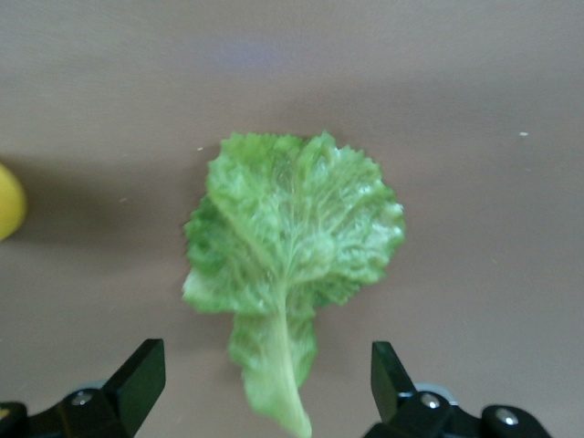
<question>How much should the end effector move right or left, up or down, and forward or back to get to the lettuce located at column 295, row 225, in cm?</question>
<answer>About 1.1 centimeters to the right, 5.5 centimeters up and 1.9 centimeters forward.</answer>
